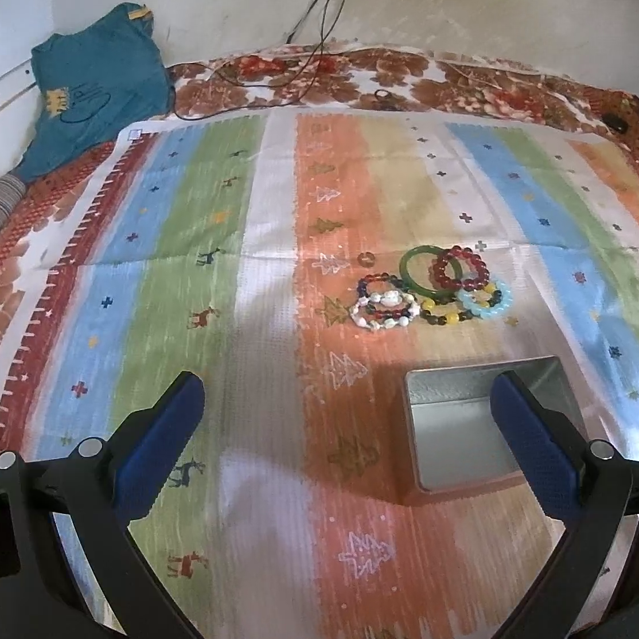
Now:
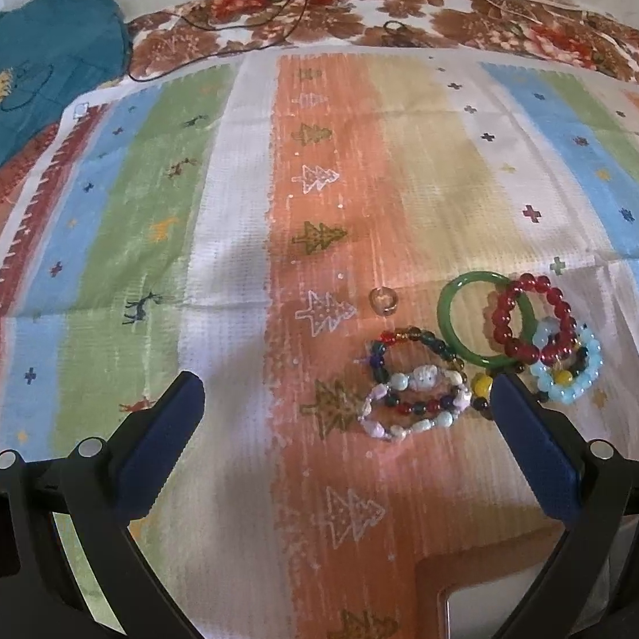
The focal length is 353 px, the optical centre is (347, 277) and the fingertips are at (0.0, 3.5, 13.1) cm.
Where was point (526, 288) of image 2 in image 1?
[456, 254]
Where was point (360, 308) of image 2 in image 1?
[352, 263]
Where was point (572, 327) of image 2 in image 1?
[485, 274]
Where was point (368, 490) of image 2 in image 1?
[356, 356]
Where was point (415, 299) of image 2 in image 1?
[386, 259]
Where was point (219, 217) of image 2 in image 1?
[261, 211]
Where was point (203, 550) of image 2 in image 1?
[244, 389]
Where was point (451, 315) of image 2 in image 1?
[407, 268]
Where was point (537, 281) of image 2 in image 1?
[463, 251]
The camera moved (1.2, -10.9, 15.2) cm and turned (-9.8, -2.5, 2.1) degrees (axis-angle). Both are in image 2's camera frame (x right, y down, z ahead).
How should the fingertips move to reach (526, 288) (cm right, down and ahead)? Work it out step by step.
In image 1: (456, 254)
Lens distortion: large, but it mostly cancels out here
With the camera's turn undone = (456, 254) rotated by (9.8, 2.5, -2.1) degrees = (474, 187)
Disparity in y = 187 - 288 = -101 px
Pixels from centre = 187 - 277 = -90 px
Depth = (focal length * move down - pixels from centre * move ahead) / disparity = (353 * (-10.9) - (-90) * 15.2) / (-101) = (-3847.7 - (-1368)) / (-101) = -2479.7 / (-101) = 24.6 cm
Right of the camera ~ 13.8 cm
Down from the camera ~ 0.8 cm
Offset = (right, down, depth) - fingertips = (13.8, 0.8, 24.6) - (0.0, 3.5, 13.1) = (13.8, -2.7, 11.5) cm
Between the fingers? no
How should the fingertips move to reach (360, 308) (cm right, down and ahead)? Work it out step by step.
In image 1: (352, 263)
Lens distortion: small
With the camera's turn undone = (352, 263) rotated by (9.8, 2.5, -2.1) degrees = (366, 201)
Disparity in y = 201 - 308 = -107 px
Pixels from centre = 201 - 277 = -76 px
Depth = (focal length * move down - pixels from centre * move ahead) / disparity = (353 * (-10.9) - (-76) * 15.2) / (-107) = (-3847.7 - (-1155.2)) / (-107) = -2692.5 / (-107) = 25.2 cm
Right of the camera = (x - centre x) * depth / focal length = (360 - 347) * 25.2 / 353 = 0.9 cm
Down from the camera = (y - centre y) * depth / focal length = (308 - 277) * 25.2 / 353 = 2.2 cm
Offset = (right, down, depth) - fingertips = (0.9, 2.2, 25.2) - (0.0, 3.5, 13.1) = (0.9, -1.3, 12.1) cm
Between the fingers? no
